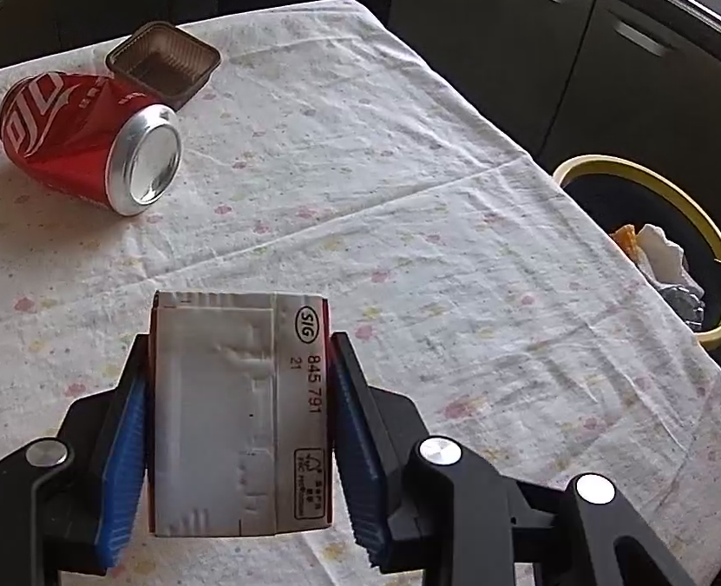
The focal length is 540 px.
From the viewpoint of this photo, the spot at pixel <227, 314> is 10.0 cm away.
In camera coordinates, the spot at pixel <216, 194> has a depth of 31.0 cm.
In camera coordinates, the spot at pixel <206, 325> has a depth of 9.8 cm.
